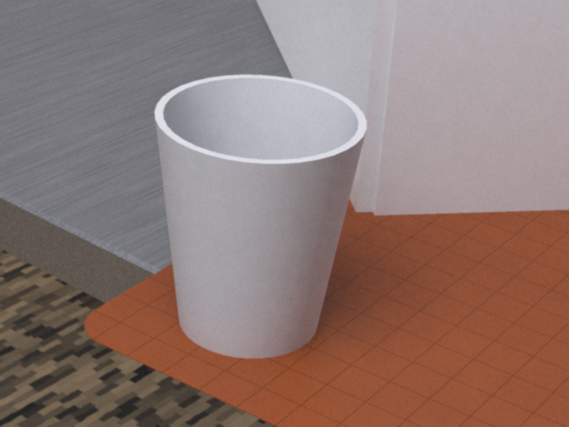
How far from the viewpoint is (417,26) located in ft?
2.054

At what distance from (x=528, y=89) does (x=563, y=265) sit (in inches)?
3.07

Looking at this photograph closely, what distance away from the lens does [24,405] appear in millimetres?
2015

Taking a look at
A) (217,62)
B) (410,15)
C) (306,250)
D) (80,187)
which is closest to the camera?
(306,250)

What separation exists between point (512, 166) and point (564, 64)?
0.169ft

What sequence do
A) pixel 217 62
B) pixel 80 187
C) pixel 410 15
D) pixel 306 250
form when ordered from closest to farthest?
pixel 306 250 < pixel 410 15 < pixel 80 187 < pixel 217 62

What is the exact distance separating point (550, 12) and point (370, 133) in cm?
9.2

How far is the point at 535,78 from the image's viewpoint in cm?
64.8

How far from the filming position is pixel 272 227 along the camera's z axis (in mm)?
524

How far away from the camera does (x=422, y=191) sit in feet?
2.180

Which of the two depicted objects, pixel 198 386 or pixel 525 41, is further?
pixel 525 41

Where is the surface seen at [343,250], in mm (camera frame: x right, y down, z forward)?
(25, 16, 636)

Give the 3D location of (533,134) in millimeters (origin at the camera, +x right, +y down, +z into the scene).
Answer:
(110, -35, 661)

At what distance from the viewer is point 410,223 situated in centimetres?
66.2

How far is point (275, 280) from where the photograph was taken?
1.769 feet

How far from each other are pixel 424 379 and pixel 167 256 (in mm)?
129

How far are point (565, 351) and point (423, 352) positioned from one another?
5.6 centimetres

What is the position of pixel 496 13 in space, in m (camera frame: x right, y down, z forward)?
(0.089, -0.084, 0.630)

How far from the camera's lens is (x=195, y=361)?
0.555m

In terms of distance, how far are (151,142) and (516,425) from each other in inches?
10.21

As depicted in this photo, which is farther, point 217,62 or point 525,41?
point 217,62

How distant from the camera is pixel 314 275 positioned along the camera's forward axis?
54.8cm
